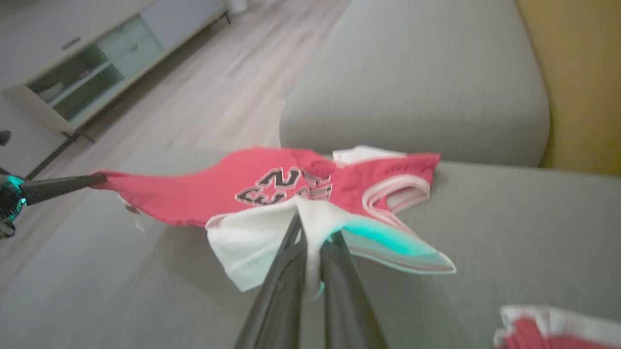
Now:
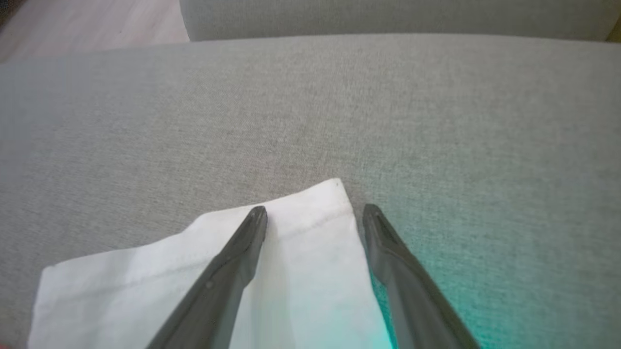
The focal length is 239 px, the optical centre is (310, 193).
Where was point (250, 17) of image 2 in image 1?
[321, 139]
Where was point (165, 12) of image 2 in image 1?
[249, 111]
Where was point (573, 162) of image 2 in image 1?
[450, 222]
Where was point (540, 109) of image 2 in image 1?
[443, 203]
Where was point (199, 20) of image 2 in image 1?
[291, 136]
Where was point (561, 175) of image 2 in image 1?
[444, 226]
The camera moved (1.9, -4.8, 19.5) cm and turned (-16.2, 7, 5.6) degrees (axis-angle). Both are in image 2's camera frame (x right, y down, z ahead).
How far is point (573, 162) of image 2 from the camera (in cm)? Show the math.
Same point in image 1: (450, 222)
Lens distortion: too large to triangulate
Estimated depth ≈ 9.2 cm
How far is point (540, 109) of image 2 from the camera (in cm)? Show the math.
Same point in image 1: (443, 203)
Lens distortion: too large to triangulate
Estimated depth ≈ 10.5 cm
